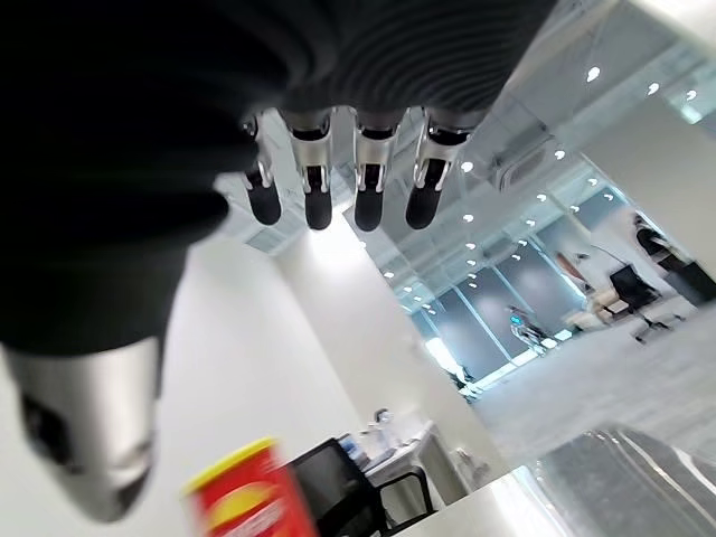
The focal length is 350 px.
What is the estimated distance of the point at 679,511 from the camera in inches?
11.31

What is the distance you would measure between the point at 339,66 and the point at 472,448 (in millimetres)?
2021

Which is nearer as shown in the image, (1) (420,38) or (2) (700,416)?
(1) (420,38)

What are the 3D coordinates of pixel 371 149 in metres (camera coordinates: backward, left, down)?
(-0.150, -0.013, -0.058)

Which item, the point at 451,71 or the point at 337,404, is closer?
the point at 451,71

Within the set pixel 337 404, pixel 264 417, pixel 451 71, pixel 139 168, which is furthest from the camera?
pixel 337 404

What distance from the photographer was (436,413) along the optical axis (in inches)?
74.16

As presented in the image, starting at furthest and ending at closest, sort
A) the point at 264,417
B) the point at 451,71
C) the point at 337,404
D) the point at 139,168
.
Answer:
the point at 337,404 > the point at 264,417 > the point at 451,71 > the point at 139,168

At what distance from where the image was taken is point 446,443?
1.817 m

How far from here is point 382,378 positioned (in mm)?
2071

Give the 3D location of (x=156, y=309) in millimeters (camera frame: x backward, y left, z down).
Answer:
(-65, 34, 4)

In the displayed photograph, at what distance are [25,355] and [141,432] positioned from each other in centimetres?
3.1

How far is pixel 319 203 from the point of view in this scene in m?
0.188

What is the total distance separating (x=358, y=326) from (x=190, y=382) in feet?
3.709

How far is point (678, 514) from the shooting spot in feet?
0.939

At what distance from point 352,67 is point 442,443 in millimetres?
2022

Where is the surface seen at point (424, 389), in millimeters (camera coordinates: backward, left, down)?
(-1948, -460, 575)

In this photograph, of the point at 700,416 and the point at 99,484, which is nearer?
the point at 99,484

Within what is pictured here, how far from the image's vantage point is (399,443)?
5.667 ft

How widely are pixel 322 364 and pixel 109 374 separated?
216.2 centimetres

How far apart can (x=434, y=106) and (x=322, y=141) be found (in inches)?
2.61

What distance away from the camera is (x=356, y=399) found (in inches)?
82.53

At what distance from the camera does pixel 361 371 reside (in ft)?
7.023
